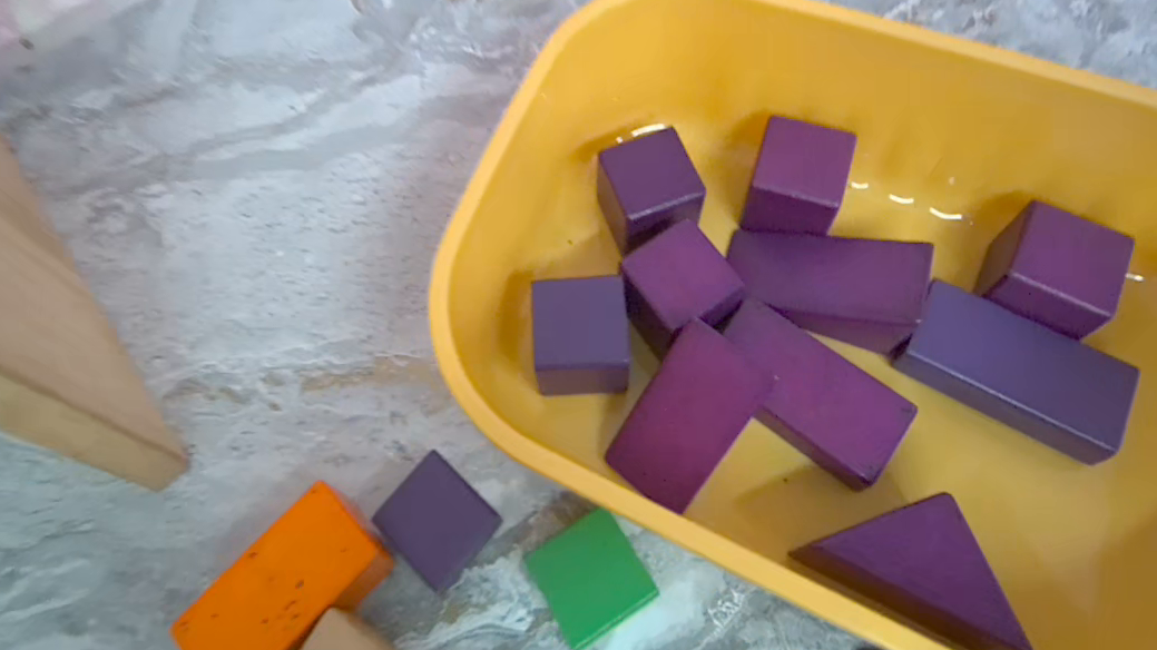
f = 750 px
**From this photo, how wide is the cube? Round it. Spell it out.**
three centimetres

